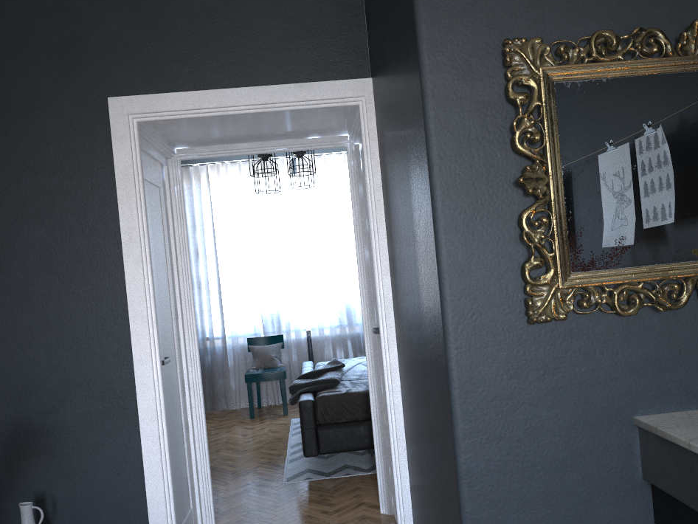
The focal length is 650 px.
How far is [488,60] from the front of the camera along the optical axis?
5.87 ft

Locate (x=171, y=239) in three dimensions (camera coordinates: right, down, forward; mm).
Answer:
(-998, -126, 3691)

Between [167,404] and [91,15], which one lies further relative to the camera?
[167,404]

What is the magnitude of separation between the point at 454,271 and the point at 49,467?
2072mm

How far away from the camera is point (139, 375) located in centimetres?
280

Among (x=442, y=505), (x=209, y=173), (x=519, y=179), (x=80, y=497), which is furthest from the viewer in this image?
(x=209, y=173)

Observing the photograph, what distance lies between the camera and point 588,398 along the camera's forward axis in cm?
179

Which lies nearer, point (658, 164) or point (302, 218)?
point (658, 164)

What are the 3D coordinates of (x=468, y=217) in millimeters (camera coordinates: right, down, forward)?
(326, -121, 1779)

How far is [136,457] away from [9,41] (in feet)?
6.12

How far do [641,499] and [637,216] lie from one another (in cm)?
78

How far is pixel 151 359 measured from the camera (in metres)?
2.81

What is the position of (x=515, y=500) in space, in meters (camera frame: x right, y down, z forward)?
(0.46, 0.65, 1.77)

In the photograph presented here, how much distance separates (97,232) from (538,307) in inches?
76.5

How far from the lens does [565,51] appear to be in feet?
5.83

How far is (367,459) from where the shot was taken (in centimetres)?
493

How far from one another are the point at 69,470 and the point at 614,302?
91.7 inches

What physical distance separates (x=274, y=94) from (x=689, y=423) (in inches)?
80.1

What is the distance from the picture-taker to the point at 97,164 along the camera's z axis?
2.84m

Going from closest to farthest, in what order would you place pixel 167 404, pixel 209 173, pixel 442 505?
pixel 442 505 → pixel 167 404 → pixel 209 173

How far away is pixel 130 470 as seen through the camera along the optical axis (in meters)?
2.83

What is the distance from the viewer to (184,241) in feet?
12.4

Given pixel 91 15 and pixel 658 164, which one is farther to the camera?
pixel 91 15
